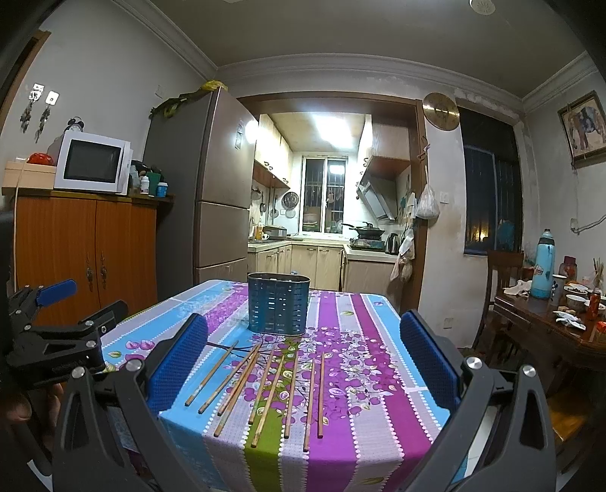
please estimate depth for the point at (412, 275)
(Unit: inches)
65.2 in

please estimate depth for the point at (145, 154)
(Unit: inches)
47.6 in

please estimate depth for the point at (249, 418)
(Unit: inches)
10.1 in

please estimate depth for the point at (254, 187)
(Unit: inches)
125.6 in

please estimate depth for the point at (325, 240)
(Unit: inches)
144.1 in

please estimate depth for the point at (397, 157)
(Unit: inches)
71.2 in

